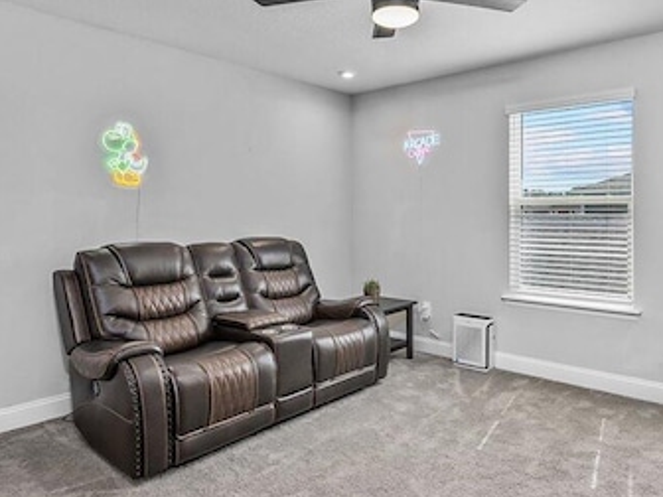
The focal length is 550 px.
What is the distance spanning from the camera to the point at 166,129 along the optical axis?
4.18 m

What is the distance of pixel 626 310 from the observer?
3721mm

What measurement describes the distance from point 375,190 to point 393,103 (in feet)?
2.84

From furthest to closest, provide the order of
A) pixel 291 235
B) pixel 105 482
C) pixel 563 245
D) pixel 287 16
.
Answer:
pixel 291 235 → pixel 563 245 → pixel 287 16 → pixel 105 482

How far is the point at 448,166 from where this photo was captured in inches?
188

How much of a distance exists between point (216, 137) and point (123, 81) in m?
0.83

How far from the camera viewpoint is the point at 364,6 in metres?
3.18

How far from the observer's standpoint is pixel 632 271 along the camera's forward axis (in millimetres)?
3738

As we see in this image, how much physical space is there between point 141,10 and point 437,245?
3.00 metres

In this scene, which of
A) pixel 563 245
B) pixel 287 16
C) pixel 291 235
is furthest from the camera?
pixel 291 235

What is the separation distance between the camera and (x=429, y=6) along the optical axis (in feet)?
10.3

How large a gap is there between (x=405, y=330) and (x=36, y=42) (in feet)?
11.9

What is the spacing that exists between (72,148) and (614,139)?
377cm

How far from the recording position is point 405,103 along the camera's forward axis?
5076mm

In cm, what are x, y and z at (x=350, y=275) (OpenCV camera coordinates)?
(22, 26, 569)

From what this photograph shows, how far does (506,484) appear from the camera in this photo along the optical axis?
2649 mm

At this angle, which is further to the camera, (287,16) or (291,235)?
(291,235)

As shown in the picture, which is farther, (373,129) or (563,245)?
(373,129)

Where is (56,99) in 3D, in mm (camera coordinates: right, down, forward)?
(-1757, -973, 3620)

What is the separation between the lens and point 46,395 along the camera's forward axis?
3709 mm

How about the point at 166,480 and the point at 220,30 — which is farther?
the point at 220,30

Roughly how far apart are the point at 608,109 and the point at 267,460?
328 cm

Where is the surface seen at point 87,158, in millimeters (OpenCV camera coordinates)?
(-1620, -617, 3782)
